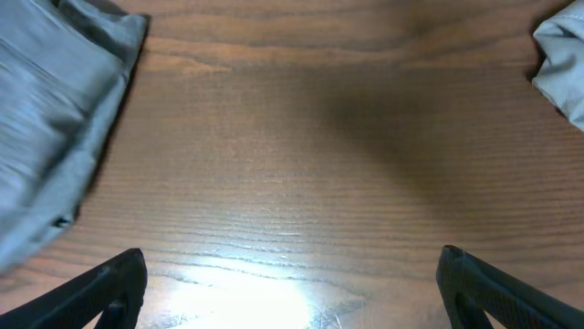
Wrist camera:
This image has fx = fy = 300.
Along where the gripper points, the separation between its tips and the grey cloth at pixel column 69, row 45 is 19.5 centimeters.
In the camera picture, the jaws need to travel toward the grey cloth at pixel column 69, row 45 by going up.
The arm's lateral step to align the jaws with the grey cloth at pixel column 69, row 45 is 18.8 centimeters to the left.
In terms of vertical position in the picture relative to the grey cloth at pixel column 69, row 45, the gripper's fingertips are further down.
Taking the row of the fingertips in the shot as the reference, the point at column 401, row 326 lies below it.
